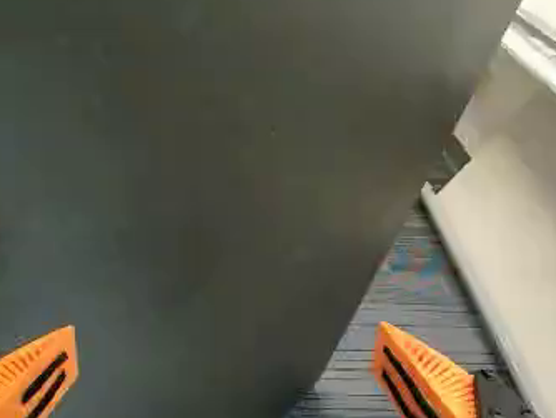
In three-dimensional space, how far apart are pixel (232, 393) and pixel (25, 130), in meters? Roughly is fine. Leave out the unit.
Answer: 0.51
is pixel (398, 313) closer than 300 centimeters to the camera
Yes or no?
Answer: Yes
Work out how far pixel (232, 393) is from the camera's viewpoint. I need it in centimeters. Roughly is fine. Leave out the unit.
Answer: 56
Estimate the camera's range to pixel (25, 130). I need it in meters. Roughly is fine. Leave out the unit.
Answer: 0.14
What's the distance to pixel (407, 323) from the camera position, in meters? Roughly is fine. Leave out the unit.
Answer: 1.26
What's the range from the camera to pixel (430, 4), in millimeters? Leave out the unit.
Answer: 313
